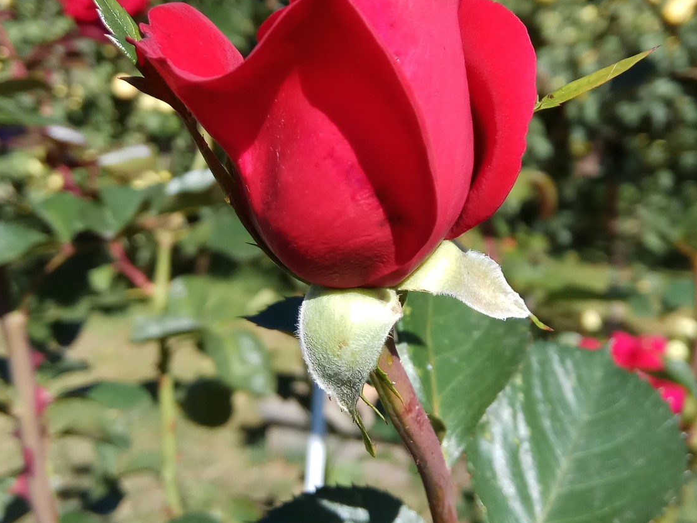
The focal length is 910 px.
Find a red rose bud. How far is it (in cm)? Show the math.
Location: (357, 110)
Edge pixels: (140, 65), (523, 145)
Size in the image = √((523 − 140)² + (145 − 65)²) = 391 px
Actual size ≈ 5.0 cm
Depth = focal length × actual size ÷ size in the image = 910 × 5.0 ÷ 391 = 11.6 cm
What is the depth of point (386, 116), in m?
0.113
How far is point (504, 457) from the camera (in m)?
0.173
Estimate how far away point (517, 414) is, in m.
0.179
